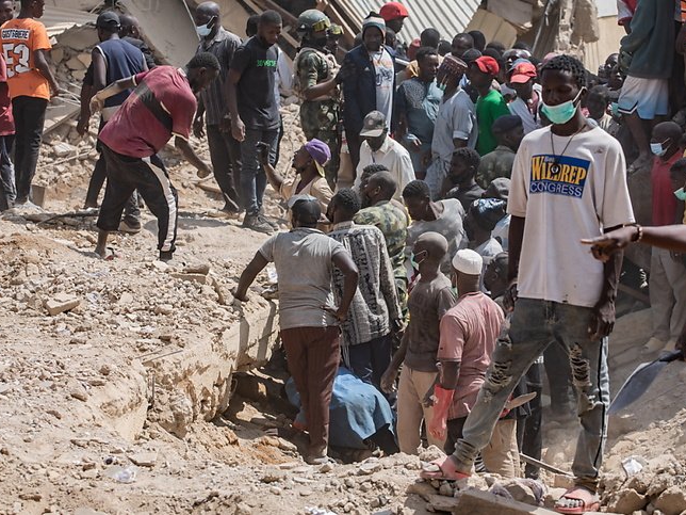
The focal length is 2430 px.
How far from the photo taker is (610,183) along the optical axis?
389 inches

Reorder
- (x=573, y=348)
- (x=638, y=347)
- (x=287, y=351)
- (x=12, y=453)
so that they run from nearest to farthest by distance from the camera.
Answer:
(x=573, y=348), (x=12, y=453), (x=287, y=351), (x=638, y=347)

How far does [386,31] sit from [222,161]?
2677 mm

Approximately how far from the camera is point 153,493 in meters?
11.8

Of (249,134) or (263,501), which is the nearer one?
(263,501)

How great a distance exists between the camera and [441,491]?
11.0 metres

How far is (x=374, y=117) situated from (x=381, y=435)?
3.77m

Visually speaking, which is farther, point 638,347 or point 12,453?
point 638,347

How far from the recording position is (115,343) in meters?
15.9

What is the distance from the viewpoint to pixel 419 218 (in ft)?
59.1

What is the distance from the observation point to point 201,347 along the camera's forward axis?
16.6m

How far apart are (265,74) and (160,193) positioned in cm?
361

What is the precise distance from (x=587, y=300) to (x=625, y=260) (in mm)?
10805

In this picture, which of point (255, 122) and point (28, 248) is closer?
point (28, 248)

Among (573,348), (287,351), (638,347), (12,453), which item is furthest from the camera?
(638,347)

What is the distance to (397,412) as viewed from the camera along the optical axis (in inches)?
616

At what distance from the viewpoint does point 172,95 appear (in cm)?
1855

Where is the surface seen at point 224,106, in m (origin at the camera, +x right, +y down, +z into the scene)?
(-1.11, -1.41, 22.71)

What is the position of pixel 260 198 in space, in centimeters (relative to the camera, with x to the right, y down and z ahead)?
(-78, -56, 2308)

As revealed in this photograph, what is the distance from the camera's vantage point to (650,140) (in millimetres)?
20332

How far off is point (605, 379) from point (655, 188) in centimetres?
810

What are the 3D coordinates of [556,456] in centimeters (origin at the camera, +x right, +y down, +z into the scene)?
(158, 148, 1804)

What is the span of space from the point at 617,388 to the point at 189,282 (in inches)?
151
